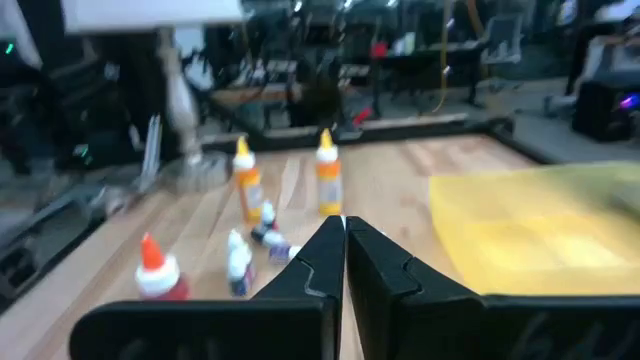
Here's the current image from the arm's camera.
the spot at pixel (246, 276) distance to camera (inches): 13.3
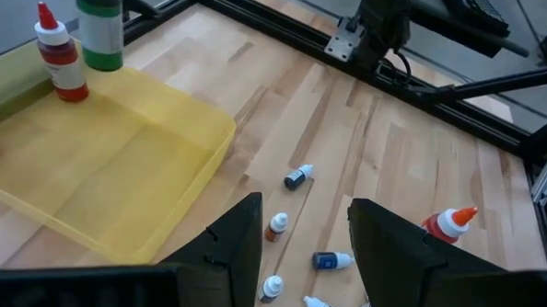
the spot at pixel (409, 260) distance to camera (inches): 2.6
